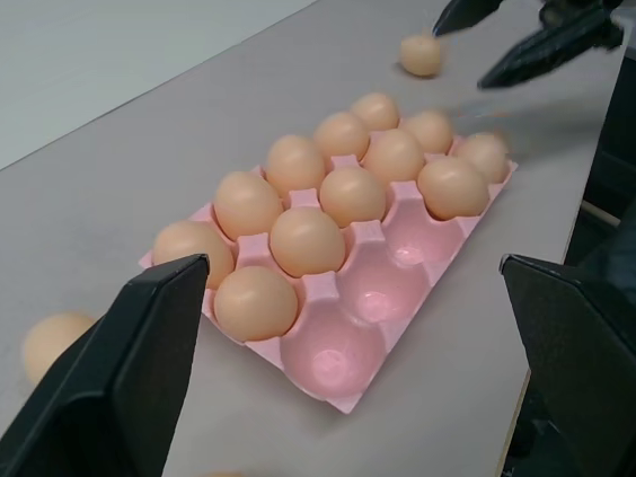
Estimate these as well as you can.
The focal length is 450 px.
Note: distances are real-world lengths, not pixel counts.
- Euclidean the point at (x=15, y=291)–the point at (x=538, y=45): 36 centimetres
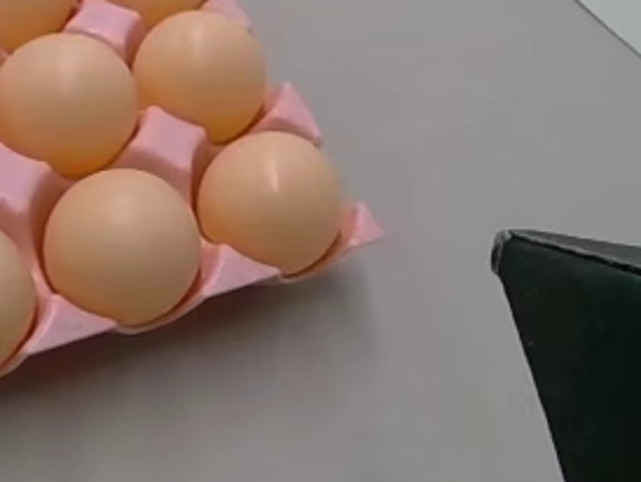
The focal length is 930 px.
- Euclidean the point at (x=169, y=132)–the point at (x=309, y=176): 4 centimetres
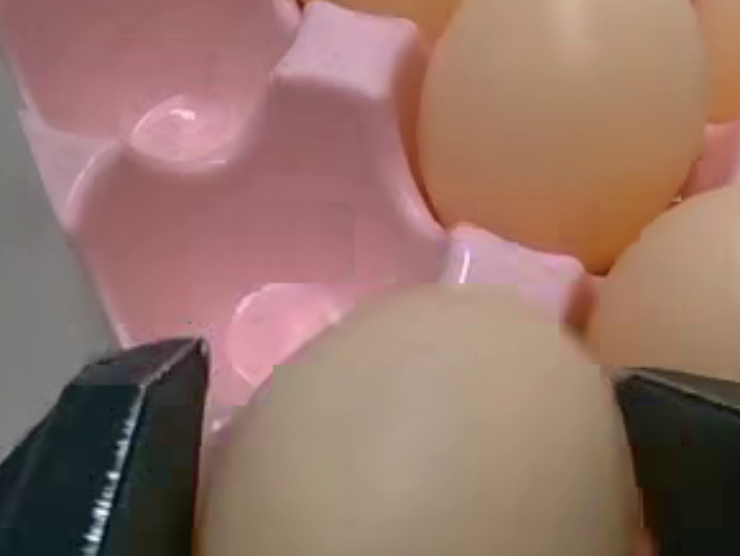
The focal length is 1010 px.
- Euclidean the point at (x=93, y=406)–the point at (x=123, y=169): 7 centimetres
